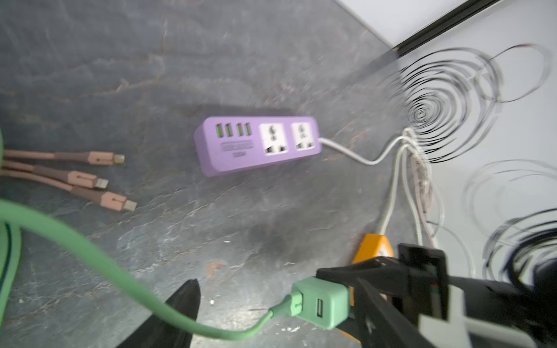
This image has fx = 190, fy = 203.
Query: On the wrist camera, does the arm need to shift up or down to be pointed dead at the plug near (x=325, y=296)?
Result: Down.
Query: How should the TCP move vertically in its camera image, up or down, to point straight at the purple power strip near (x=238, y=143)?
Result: Up.
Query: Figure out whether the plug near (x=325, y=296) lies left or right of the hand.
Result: Right.
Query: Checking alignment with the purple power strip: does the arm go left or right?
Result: Left.
